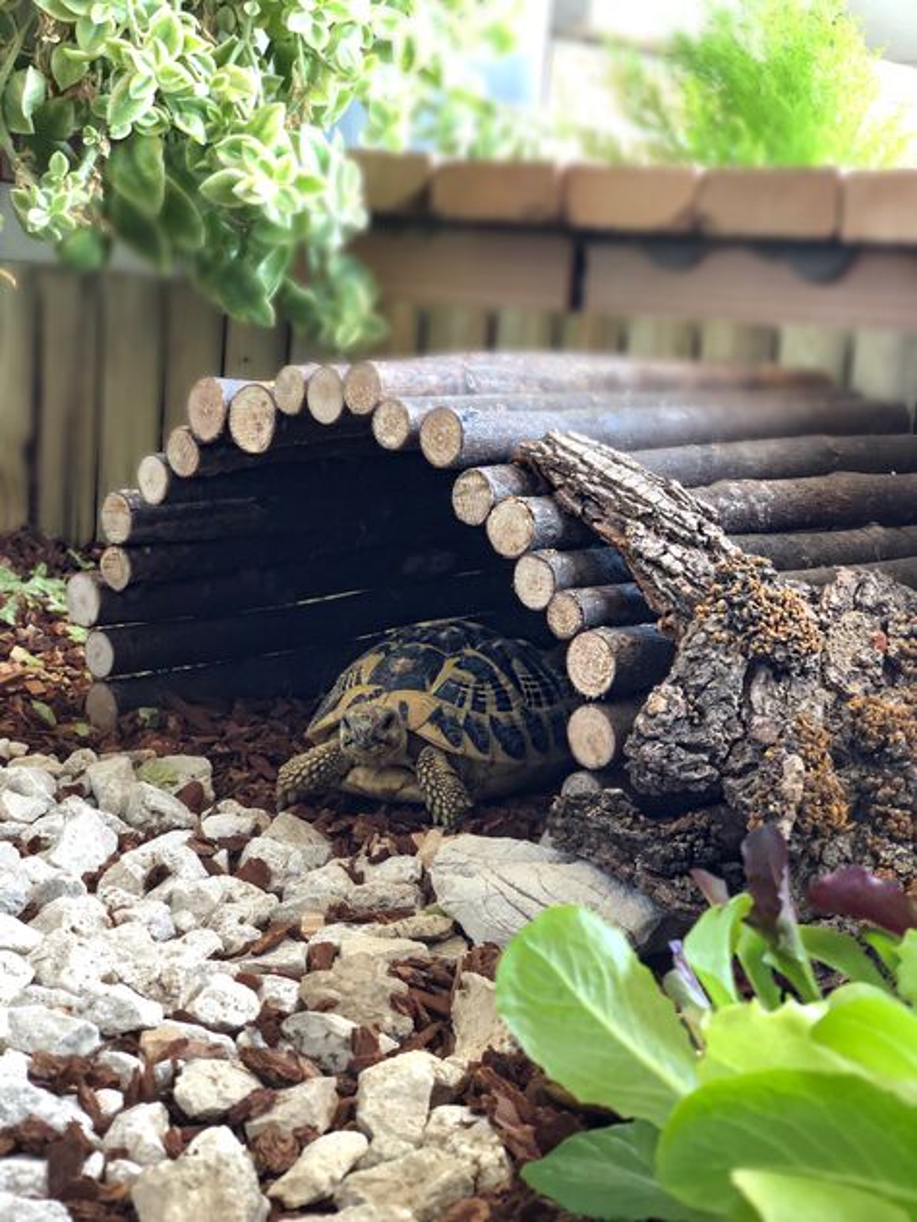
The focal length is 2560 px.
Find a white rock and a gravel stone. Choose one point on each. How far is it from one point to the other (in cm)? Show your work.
White rock: pixel (527, 888), depth ≈ 123.0 cm
Gravel stone: pixel (358, 994), depth ≈ 114.2 cm
Difference across the image ≈ 8.6 cm
Depth difference = 123.0 - 114.2 = 8.8 cm
Distance = sqrt(difference across the image^2 + depth difference^2) = sqrt(8.6^2 + 8.8^2) = 12.3 cm
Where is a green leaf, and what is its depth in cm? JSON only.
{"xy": [594, 1016], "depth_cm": 96.1}
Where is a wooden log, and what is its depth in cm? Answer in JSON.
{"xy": [542, 376], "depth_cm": 130.8}
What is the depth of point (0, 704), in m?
1.522
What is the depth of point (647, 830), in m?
1.221
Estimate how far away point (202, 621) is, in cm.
153.6
